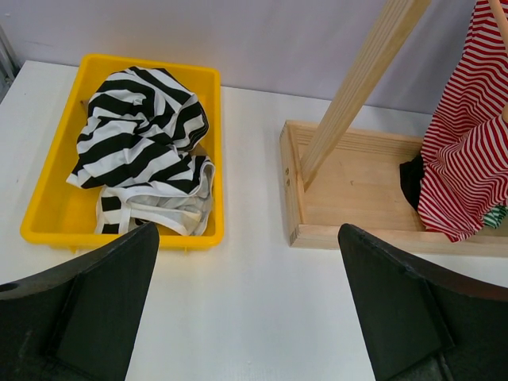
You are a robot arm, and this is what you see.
Robot, how far are your fingertips from the black-and-white striped garment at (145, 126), in inches?

About 13 inches

Could you estimate how far the yellow bin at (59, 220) is from the fingertips of the gripper, in inches?

About 16 inches

